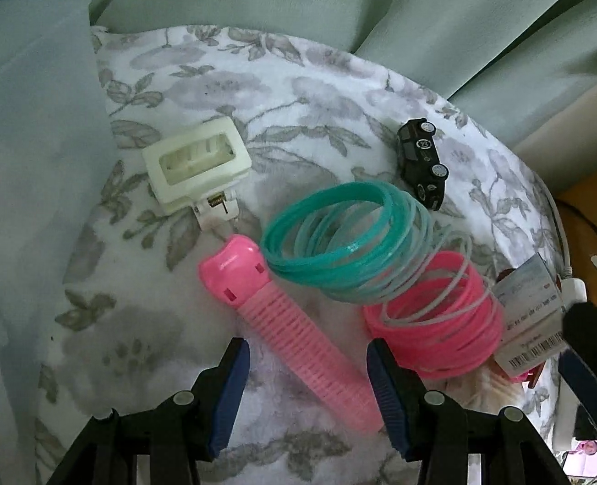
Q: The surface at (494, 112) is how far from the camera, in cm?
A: 23.3
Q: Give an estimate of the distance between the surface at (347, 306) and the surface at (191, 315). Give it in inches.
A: 3.1
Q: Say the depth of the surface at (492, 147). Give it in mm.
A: 257
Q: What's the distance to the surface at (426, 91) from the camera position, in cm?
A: 23.6
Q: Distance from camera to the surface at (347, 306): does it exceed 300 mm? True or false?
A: False.
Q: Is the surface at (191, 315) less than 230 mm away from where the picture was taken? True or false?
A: True.
